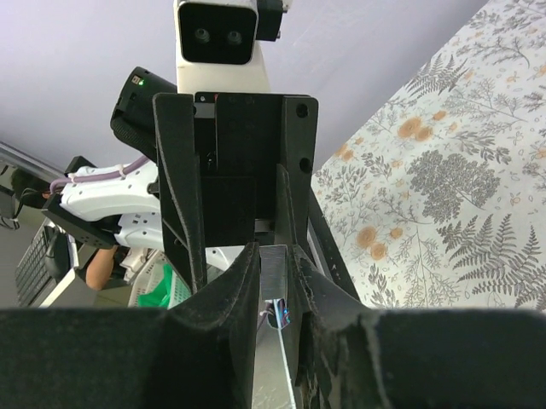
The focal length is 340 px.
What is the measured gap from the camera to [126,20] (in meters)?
0.58

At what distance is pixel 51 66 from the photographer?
1.991ft

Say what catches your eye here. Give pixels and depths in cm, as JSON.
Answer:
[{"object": "silvery strip", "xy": [273, 274], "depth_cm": 14.9}]

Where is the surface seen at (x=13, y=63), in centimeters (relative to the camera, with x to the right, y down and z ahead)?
(-47.3, -26.1, 59.5)

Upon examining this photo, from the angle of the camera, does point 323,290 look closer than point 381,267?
Yes

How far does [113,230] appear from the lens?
481 millimetres

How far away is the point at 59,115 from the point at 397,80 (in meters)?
0.71

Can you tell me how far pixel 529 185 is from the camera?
1.290 feet

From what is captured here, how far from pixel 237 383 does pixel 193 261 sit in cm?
10.1

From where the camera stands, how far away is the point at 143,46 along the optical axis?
1.987 feet

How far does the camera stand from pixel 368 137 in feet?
2.24

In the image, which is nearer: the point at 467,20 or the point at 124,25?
the point at 124,25

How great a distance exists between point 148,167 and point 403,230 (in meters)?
0.37

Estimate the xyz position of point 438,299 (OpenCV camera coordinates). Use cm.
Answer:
(20.1, 11.3, 41.0)

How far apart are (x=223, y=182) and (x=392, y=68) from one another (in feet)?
2.11

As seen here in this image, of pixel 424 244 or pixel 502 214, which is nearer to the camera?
pixel 502 214

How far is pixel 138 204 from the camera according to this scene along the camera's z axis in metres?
0.39

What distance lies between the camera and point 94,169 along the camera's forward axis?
431 mm
